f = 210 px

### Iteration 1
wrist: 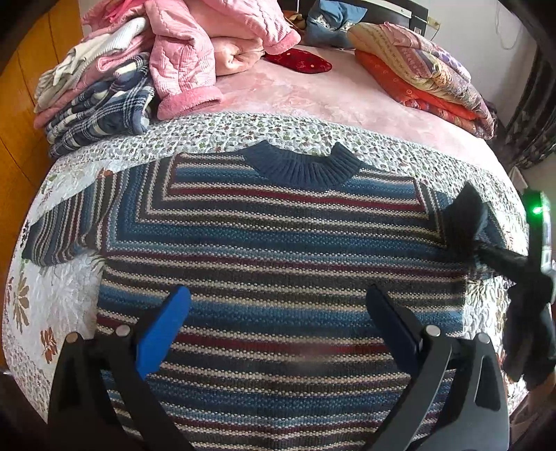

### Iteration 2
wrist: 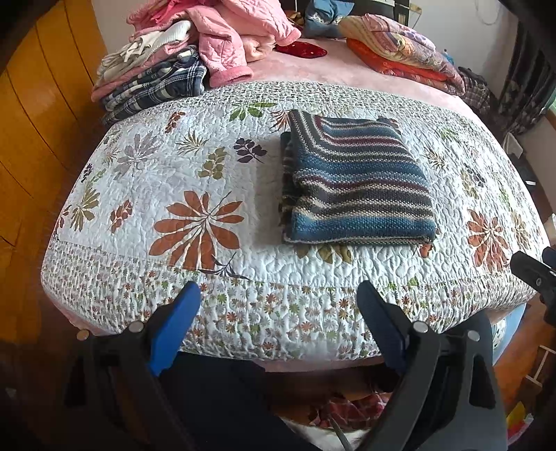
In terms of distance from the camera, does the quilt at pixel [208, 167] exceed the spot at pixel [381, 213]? yep
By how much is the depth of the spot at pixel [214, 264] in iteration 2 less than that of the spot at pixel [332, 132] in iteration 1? 3.2 in
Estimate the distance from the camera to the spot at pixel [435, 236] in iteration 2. 12.2 in
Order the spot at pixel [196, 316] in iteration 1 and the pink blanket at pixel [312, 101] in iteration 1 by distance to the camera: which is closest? the spot at pixel [196, 316] in iteration 1
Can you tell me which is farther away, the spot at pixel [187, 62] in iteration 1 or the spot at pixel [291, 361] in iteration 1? the spot at pixel [187, 62] in iteration 1
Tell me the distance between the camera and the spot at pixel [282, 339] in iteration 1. 7.8 in
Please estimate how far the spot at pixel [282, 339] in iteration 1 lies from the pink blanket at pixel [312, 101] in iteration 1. 20.3 in
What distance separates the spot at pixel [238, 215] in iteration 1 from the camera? 10.6 in
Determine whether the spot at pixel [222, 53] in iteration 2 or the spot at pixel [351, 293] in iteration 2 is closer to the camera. the spot at pixel [351, 293] in iteration 2
